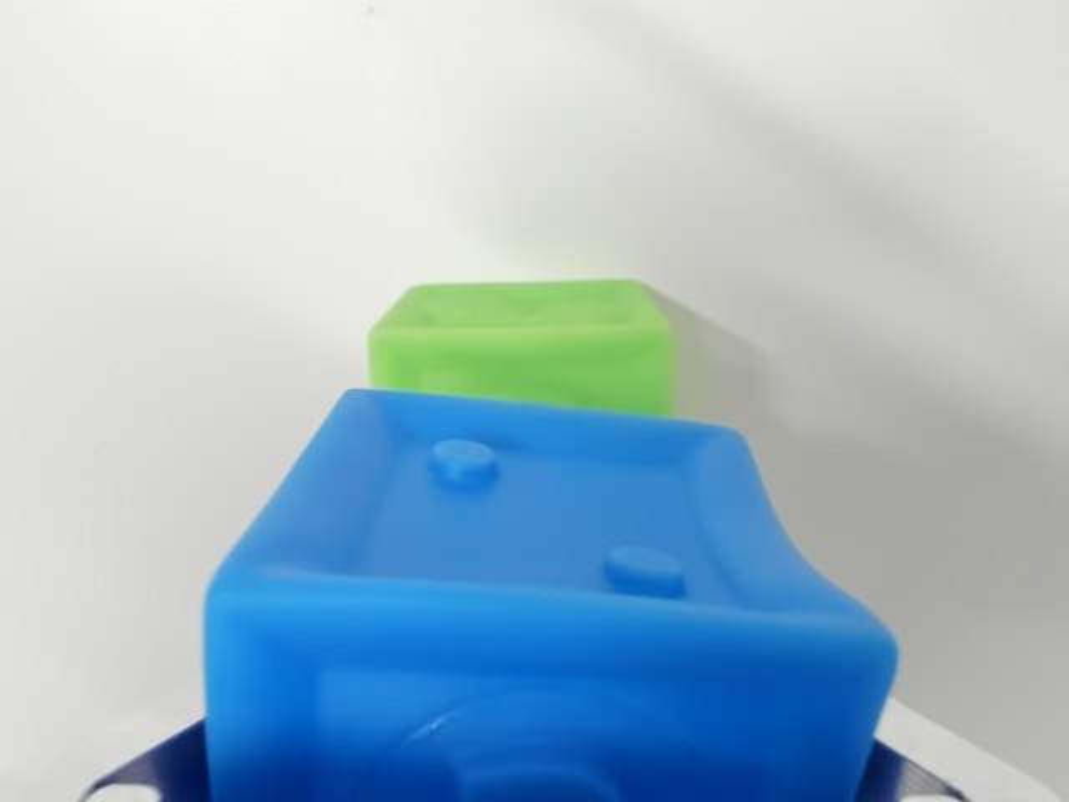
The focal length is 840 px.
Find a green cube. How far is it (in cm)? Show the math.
Location: (573, 343)
Edge pixels: (375, 325), (673, 350)
Size in the image = √((673 - 375)² + (350 - 325)²) = 299 px
Real size ≈ 5.3 cm
Depth = focal length · real size / size in the image = 840 · 5.3 / 299 = 14.9 cm
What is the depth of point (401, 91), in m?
0.184
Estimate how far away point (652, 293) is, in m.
0.196
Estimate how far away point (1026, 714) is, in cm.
22.8
